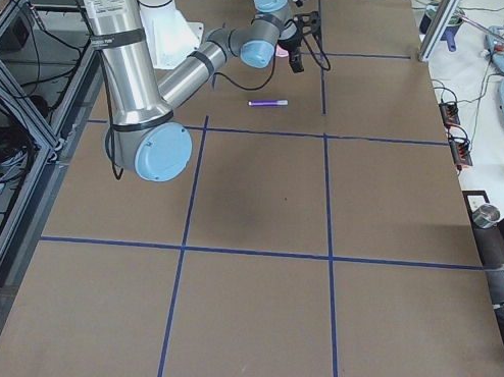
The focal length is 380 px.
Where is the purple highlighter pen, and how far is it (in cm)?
(274, 103), 131.4 cm
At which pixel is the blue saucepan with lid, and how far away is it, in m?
(457, 17), 1.629 m
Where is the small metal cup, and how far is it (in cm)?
(487, 216), 109.5 cm
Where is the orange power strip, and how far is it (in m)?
(450, 113), 1.375 m
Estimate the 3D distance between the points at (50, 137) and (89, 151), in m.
1.12
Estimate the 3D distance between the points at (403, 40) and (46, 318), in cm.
151.3
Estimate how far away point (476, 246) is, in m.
1.04
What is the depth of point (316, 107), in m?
1.31
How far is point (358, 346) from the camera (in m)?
0.89
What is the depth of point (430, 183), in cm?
114.0
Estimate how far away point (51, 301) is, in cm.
94.6
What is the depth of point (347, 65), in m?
1.44
